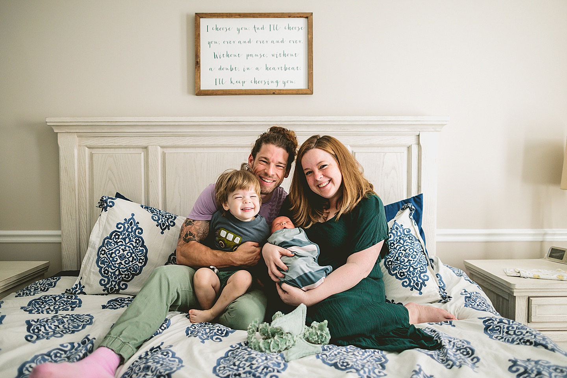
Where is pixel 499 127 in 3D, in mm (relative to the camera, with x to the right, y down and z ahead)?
(1311, -372, 1996)

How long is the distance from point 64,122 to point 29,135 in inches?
13.0

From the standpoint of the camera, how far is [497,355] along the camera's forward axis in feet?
2.93

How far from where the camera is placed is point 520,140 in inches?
78.7

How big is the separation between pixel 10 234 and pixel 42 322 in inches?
50.6

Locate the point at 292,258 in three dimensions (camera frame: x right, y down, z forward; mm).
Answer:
(32, 252, 1191)

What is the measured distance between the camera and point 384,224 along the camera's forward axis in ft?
4.24

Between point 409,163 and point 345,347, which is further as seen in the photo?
point 409,163

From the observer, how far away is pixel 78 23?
196 cm

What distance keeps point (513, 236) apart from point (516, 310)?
2.28ft

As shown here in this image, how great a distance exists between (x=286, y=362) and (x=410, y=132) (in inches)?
57.3

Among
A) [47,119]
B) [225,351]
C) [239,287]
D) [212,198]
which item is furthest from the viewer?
[47,119]

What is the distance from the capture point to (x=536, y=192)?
202 centimetres

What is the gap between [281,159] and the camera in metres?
1.46

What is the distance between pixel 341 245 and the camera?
1.30 meters

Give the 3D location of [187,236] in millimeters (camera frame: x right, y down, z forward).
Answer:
(-416, 205, 1422)

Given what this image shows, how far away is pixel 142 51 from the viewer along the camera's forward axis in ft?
6.43

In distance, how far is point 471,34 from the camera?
198 centimetres

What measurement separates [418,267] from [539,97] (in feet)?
4.70

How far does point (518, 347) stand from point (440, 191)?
1.20 meters

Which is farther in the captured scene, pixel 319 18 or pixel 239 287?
pixel 319 18

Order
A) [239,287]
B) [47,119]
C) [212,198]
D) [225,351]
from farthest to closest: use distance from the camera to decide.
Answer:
[47,119] > [212,198] > [239,287] > [225,351]

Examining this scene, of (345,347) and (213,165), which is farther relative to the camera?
(213,165)
